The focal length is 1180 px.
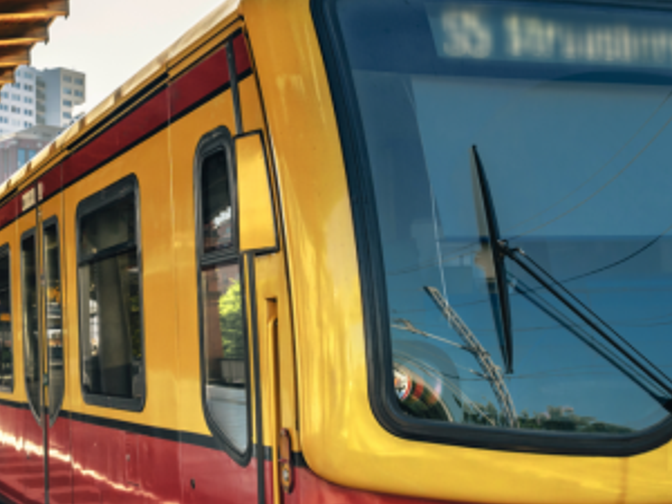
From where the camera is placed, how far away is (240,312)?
421 centimetres

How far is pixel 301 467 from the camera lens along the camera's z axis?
12.2ft

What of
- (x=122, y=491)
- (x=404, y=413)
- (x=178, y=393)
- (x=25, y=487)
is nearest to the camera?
(x=404, y=413)

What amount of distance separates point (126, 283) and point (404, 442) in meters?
2.41

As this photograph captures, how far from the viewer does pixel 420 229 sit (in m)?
3.69

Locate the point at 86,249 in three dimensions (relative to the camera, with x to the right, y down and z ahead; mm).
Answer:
(-1348, -12, 6269)

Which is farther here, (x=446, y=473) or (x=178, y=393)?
(x=178, y=393)

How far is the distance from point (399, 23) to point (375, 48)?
6.0 inches

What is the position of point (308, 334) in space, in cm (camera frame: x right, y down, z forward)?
(-9, 25, 362)

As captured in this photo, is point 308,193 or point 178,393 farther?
point 178,393

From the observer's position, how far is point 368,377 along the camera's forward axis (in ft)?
11.6

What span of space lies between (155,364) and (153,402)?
0.60ft

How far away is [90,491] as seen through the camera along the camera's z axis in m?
6.37

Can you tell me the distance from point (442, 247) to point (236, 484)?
1264 millimetres

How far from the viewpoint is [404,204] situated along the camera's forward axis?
3703 millimetres

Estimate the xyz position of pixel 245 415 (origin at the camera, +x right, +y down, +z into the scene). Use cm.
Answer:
(-33, 58, 420)

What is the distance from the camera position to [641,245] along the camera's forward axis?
3958 mm

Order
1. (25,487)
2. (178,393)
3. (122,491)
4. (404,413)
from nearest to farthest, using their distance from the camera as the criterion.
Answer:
1. (404,413)
2. (178,393)
3. (122,491)
4. (25,487)

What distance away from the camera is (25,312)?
783 centimetres

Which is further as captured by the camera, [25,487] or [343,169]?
[25,487]

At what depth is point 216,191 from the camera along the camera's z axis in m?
4.47

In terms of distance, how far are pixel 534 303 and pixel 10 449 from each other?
6.07 m

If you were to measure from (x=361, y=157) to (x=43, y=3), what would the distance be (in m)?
8.93
